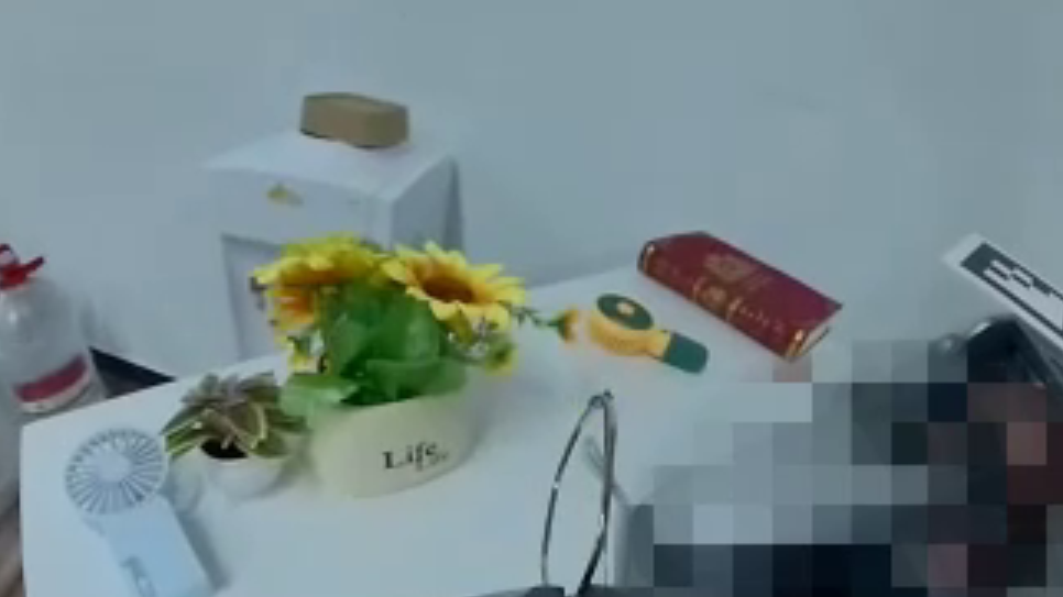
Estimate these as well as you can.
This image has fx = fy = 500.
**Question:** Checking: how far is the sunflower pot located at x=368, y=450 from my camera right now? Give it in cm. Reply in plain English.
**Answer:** The depth is 31.2 cm.

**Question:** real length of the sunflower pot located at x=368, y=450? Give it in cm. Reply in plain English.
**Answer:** Approximately 11.4 cm.

